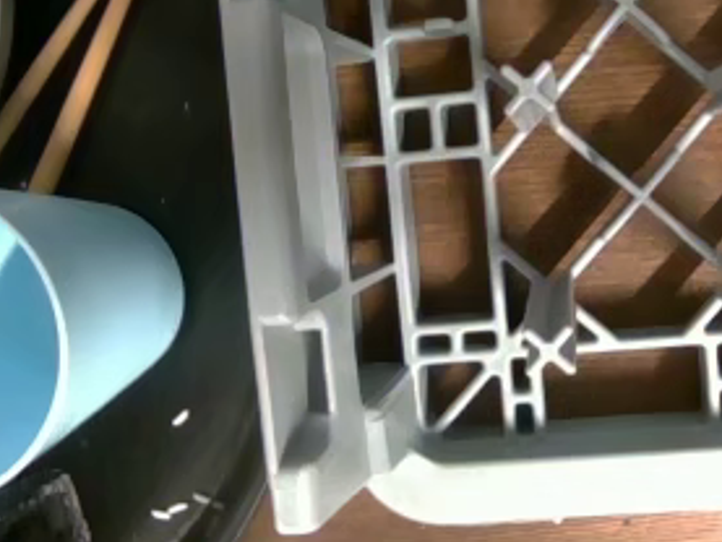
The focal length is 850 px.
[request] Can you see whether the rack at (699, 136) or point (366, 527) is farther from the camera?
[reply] Point (366, 527).
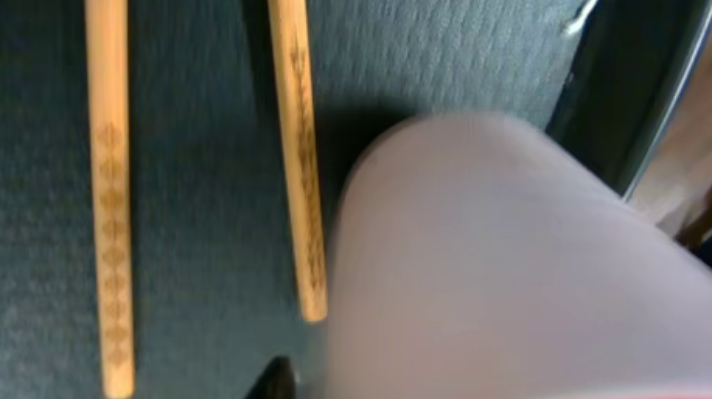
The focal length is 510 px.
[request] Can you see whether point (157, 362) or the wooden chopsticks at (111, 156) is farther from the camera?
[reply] Point (157, 362).
